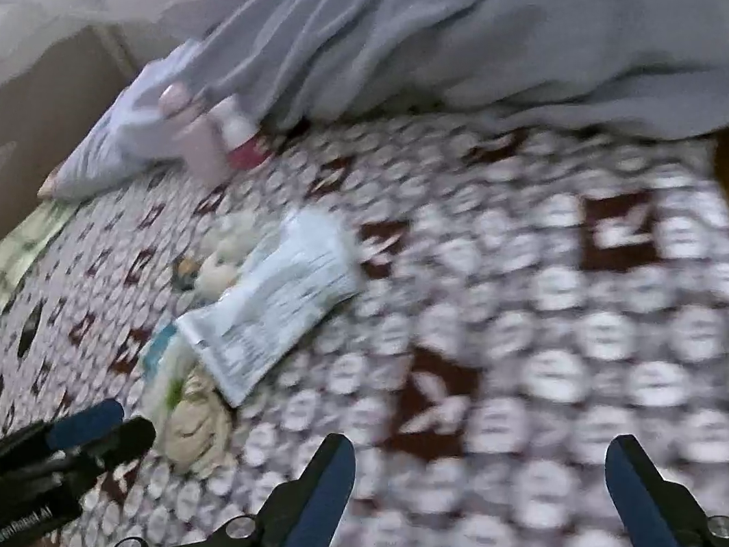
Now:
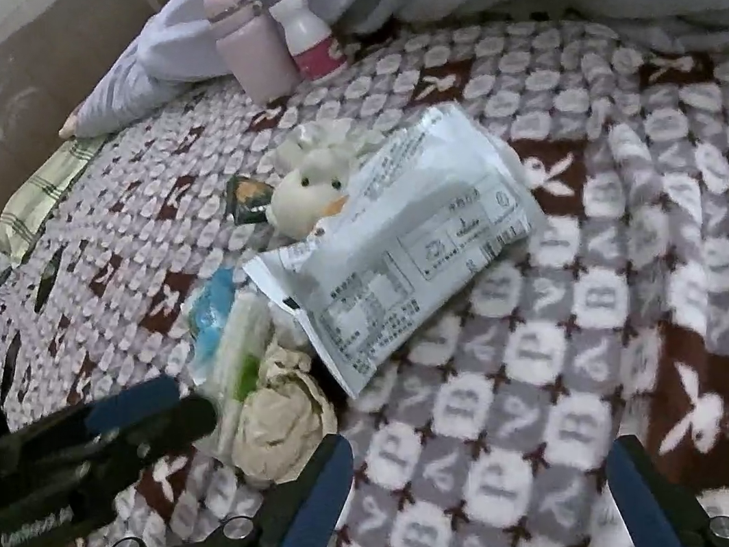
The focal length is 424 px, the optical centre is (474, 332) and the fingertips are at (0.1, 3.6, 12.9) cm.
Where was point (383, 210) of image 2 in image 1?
[252, 283]
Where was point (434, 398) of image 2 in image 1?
[285, 406]
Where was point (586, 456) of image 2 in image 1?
[366, 437]
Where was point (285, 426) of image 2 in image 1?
[194, 424]
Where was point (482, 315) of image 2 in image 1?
[320, 351]
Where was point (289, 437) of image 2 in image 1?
[197, 432]
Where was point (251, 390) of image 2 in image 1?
[177, 403]
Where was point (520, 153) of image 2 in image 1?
[364, 234]
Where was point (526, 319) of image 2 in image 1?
[345, 352]
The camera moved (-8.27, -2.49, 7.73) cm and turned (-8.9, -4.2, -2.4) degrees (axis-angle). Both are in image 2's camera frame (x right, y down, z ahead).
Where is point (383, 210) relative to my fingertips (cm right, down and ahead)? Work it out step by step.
In image 1: (252, 283)
Lens distortion: too large to triangulate
Estimated depth ≈ 16.2 cm
Right of the camera ≈ -3.6 cm
Down from the camera ≈ -4.9 cm
Offset = (right, down, depth) − fingertips = (-3.6, -4.9, 16.2) − (0.1, 3.6, 12.9) = (-3.7, -8.5, 3.3) cm
Is that point where the fingertips would close? no
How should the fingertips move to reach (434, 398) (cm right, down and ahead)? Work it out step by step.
In image 1: (285, 406)
Lens distortion: too large to triangulate
Estimated depth ≈ 17.7 cm
Right of the camera = (x − centre x) × depth / focal length = (434 − 474) × 17.7 / 424 = -1.7 cm
Down from the camera = (y − centre y) × depth / focal length = (398 − 332) × 17.7 / 424 = 2.8 cm
Offset = (right, down, depth) − fingertips = (-1.7, 2.8, 17.7) − (0.1, 3.6, 12.9) = (-1.8, -0.8, 4.8) cm
Is that point where the fingertips would close? no
